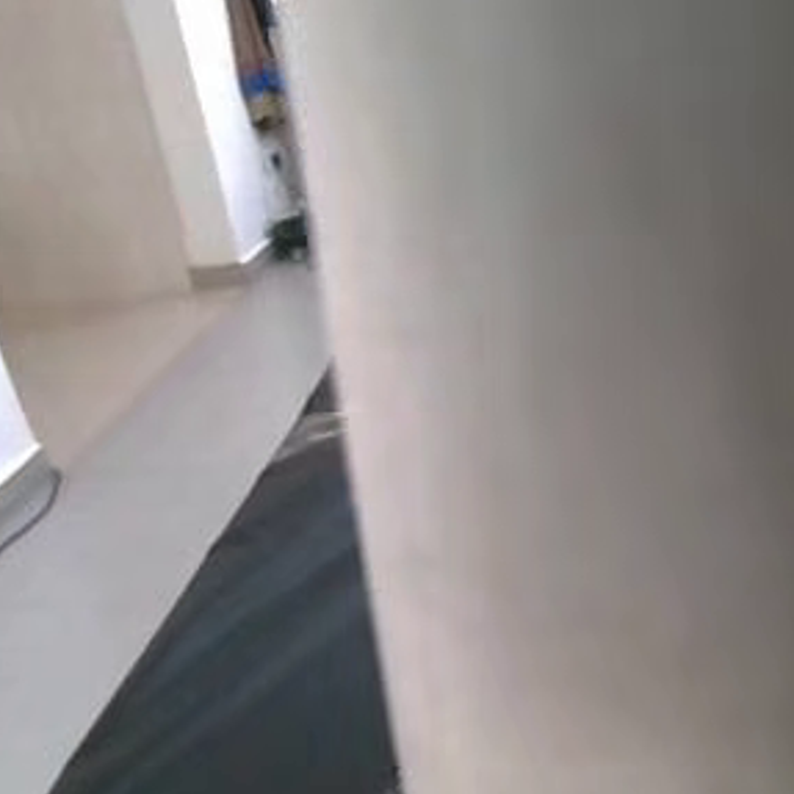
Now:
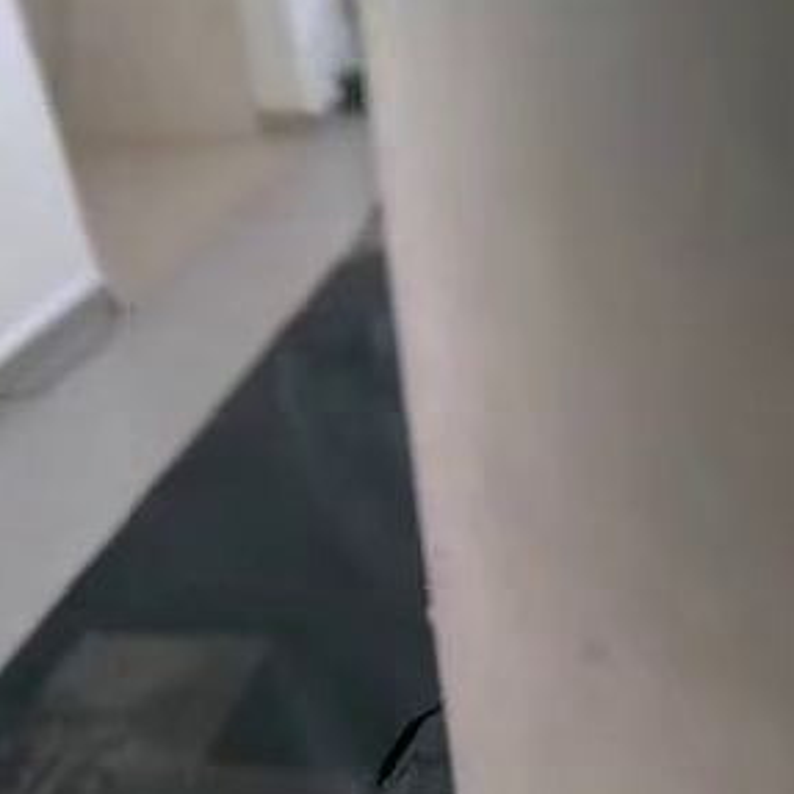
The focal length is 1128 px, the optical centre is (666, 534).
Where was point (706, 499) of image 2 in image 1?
out of view
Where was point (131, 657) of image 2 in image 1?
out of view
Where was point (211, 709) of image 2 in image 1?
out of view
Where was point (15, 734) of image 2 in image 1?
out of view
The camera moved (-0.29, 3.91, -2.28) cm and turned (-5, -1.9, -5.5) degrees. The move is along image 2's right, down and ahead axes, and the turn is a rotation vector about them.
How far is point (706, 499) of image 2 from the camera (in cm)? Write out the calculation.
Match in image 1: out of view, so can't triangulate
Estimated depth ≈ 4.3 cm
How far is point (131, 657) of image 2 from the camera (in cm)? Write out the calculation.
Match in image 1: out of view, so can't triangulate
Estimated depth ≈ 31.0 cm
